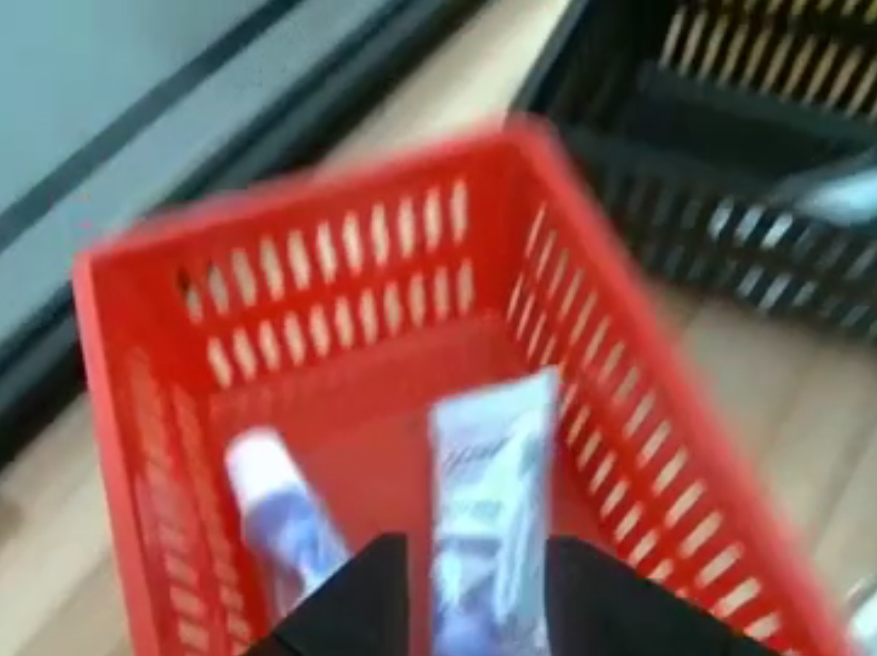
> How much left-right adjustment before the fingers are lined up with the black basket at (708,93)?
Roughly 8.8 centimeters to the right for the black basket at (708,93).
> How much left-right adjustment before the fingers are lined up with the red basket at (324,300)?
Roughly 3.3 centimeters to the left for the red basket at (324,300).
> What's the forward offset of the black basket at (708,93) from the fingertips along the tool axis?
Roughly 18.7 centimeters.
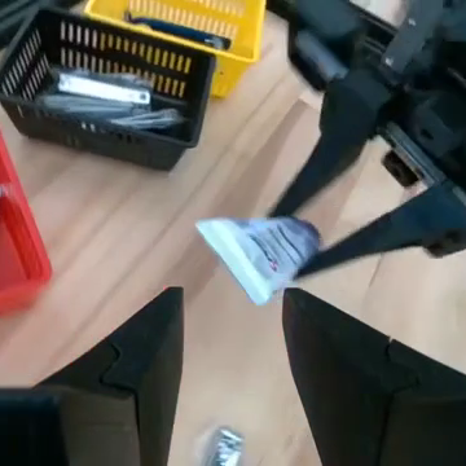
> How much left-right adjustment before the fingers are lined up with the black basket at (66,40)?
Roughly 12.4 centimeters to the left for the black basket at (66,40).
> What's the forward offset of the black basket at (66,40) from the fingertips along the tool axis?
Roughly 29.7 centimeters.
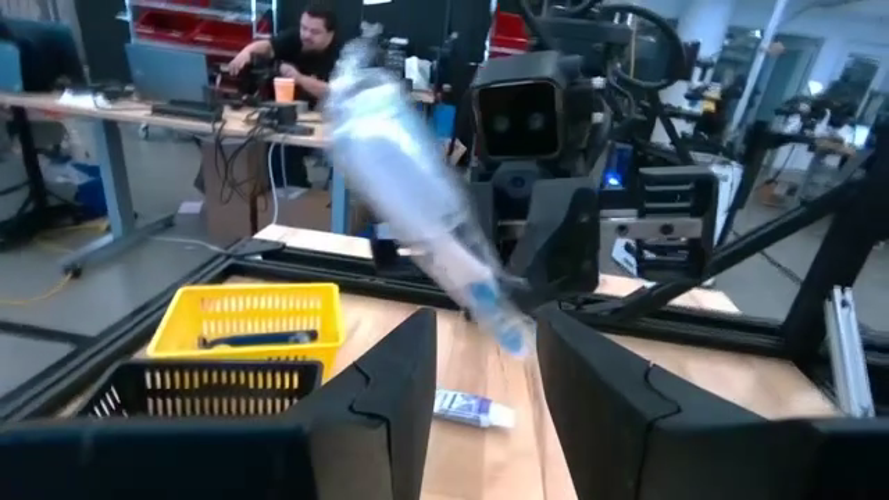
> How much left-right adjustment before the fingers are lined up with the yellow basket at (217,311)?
Roughly 24.6 centimeters to the left for the yellow basket at (217,311).
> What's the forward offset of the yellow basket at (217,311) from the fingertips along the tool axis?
Roughly 31.0 centimeters.
